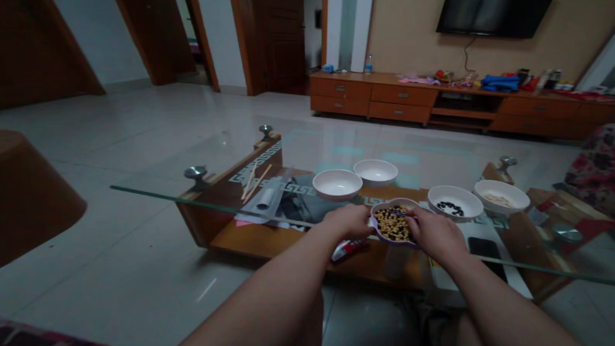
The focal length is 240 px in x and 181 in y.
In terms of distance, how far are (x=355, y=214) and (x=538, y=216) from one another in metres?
0.761

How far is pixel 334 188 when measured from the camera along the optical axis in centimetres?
57.7

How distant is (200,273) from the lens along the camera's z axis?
95.3cm

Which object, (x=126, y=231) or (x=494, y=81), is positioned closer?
(x=126, y=231)

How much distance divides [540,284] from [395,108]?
157.2 cm

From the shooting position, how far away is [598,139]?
83.5 cm

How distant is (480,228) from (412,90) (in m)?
1.373

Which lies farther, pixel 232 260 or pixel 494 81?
pixel 494 81

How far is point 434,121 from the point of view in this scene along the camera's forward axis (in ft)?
6.071

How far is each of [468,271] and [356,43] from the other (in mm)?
2096

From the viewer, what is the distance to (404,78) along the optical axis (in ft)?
5.478

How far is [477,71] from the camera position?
1.534 metres

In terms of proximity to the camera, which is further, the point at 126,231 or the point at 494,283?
the point at 126,231

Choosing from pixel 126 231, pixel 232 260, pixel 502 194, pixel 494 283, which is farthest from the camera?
pixel 126 231

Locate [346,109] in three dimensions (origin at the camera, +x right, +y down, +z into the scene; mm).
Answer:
(312, -669, 1848)

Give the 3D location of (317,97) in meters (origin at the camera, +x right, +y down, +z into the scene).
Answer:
(0.073, -0.802, 1.852)

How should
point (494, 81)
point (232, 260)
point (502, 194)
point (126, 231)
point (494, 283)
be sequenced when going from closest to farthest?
1. point (494, 283)
2. point (502, 194)
3. point (232, 260)
4. point (126, 231)
5. point (494, 81)

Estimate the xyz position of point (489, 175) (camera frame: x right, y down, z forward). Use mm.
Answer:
(680, 22, 816)

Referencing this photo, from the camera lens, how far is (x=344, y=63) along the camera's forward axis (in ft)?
6.162

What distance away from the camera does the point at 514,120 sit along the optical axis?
1506 mm

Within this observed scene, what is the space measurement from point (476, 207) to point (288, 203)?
66.4 cm

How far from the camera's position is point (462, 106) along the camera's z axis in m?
1.599

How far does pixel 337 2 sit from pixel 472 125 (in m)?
1.623
